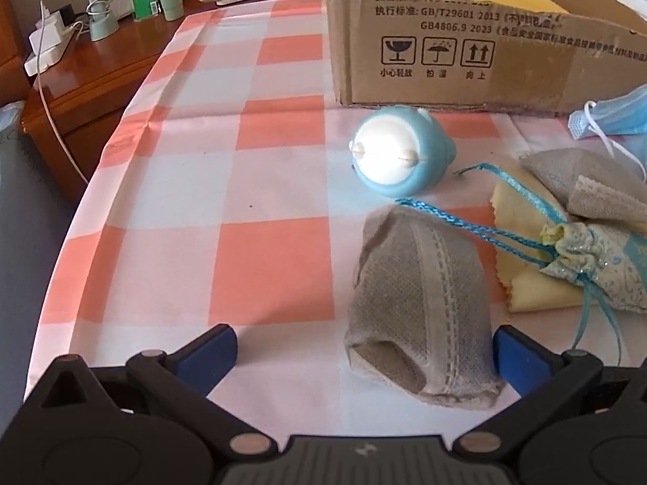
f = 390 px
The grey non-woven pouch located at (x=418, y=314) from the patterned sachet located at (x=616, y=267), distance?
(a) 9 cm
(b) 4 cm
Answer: a
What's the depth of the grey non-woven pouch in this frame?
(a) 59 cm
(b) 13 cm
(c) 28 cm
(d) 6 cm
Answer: b
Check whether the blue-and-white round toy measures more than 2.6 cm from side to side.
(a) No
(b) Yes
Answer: b
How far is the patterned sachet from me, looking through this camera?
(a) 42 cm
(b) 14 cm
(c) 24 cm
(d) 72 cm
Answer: b
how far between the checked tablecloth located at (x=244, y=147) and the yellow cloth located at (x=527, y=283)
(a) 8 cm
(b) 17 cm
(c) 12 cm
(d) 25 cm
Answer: b
